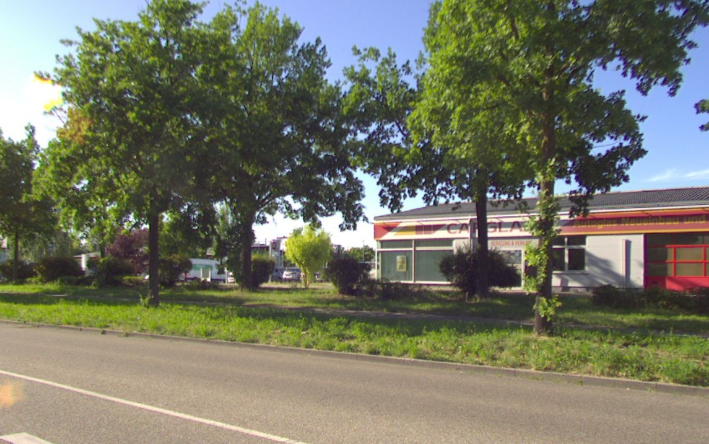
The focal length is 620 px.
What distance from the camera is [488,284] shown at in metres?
22.1

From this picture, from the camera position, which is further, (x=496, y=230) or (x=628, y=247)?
(x=496, y=230)

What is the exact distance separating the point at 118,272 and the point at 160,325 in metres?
23.7

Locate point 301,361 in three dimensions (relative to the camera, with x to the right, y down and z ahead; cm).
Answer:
(-101, 253, 1134)

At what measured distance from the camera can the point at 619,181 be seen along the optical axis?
789 inches

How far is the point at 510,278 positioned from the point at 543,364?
1266cm

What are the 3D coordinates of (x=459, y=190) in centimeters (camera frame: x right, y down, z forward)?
(358, -104, 2176)

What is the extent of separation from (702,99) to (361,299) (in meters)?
13.4

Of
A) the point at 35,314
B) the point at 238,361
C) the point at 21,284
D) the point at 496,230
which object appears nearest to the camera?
the point at 238,361

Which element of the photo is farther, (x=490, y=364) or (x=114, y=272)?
(x=114, y=272)

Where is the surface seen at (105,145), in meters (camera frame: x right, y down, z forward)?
(-6.73, -2.00, 16.31)

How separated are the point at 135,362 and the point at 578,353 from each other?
7.64 m

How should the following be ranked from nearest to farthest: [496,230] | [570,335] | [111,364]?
[111,364]
[570,335]
[496,230]

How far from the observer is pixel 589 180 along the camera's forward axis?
756 inches

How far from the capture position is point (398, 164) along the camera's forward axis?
2039cm

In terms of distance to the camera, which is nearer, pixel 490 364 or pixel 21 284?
pixel 490 364

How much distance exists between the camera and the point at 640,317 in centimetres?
1743

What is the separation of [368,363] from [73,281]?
108 ft

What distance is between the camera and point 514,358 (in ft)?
33.8

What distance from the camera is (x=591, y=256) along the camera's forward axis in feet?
100

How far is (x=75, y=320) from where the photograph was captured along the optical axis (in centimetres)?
1754

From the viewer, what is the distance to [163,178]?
603 inches

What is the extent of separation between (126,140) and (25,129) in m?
13.9
